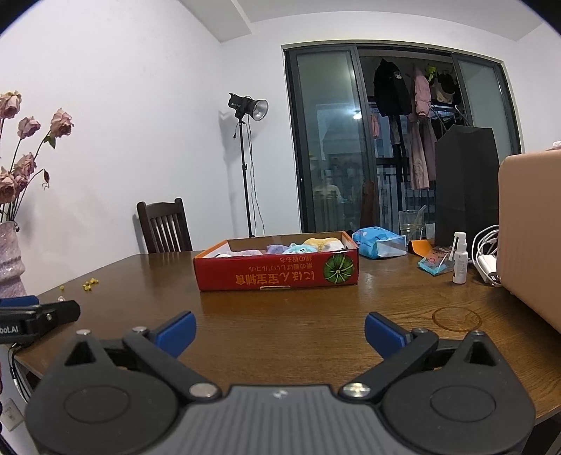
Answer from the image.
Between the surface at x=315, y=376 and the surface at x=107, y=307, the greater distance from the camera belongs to the surface at x=107, y=307.
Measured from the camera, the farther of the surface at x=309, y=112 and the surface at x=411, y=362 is the surface at x=309, y=112.
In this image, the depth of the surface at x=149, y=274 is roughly 68.3cm.
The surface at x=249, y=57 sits 185.4cm from the camera.
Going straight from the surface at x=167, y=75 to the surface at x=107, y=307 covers 143.3cm.
